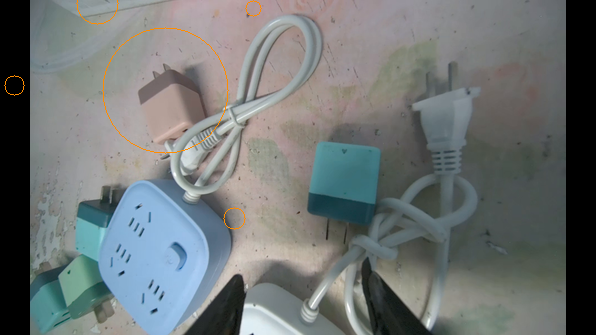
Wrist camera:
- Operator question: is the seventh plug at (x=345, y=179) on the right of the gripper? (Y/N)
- Y
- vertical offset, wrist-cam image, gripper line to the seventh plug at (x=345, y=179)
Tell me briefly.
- 3.3 cm up.
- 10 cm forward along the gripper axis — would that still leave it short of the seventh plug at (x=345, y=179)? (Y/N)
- N
